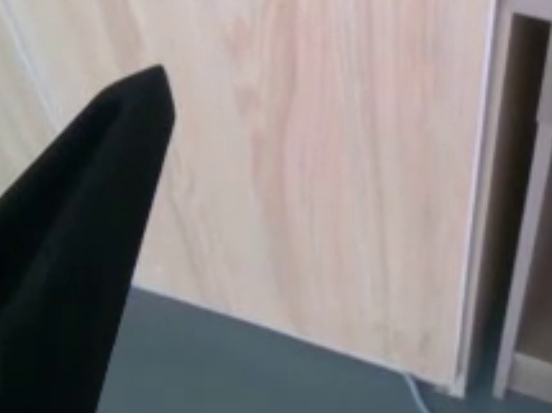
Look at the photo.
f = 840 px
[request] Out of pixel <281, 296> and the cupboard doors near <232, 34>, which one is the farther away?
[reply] pixel <281, 296>
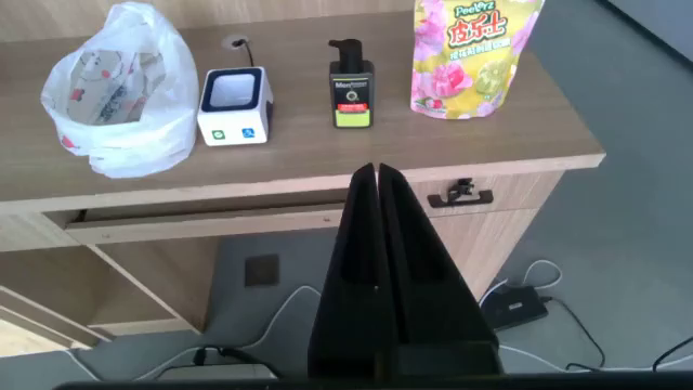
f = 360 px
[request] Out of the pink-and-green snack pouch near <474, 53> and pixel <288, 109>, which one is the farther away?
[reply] pixel <288, 109>
